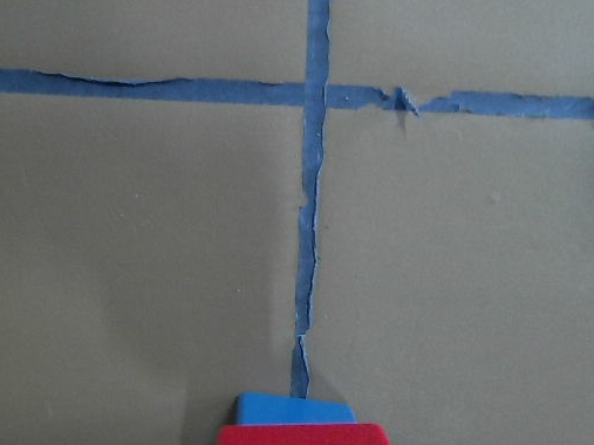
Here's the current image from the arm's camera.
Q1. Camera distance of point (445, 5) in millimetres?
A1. 234 mm

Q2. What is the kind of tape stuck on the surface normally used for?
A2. Masking or marking surfaces

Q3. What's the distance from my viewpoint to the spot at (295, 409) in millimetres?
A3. 233 mm

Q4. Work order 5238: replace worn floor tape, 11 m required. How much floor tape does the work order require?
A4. 11 m

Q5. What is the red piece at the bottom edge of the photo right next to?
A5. The red piece is right next to a blue piece with slanted sides.

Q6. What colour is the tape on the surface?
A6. Blue

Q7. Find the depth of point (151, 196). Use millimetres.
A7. 230 mm

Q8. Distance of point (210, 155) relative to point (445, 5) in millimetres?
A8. 118 mm

